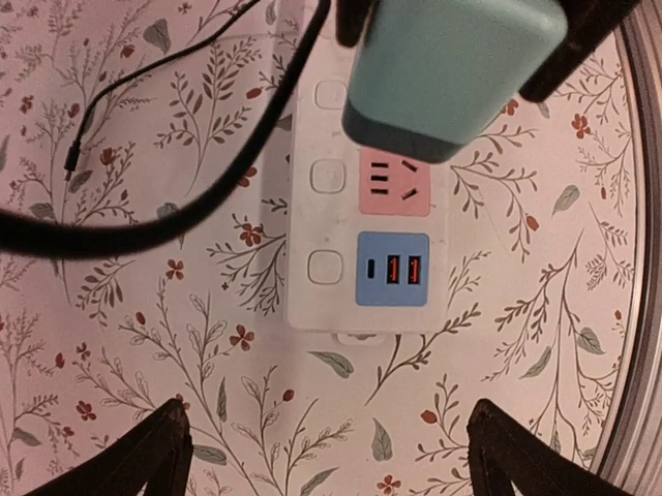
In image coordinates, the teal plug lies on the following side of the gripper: right.
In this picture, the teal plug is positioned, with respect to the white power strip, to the right.
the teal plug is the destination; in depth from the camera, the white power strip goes closer
